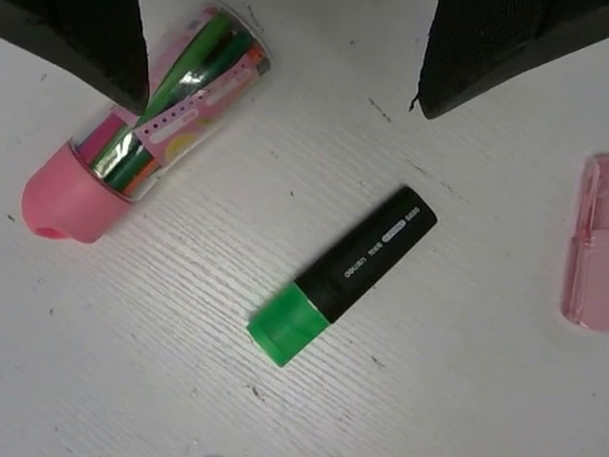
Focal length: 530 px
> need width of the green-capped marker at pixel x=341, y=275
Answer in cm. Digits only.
2.6
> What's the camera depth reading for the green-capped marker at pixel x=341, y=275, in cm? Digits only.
24.8
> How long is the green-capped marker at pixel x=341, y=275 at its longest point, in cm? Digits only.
10.4
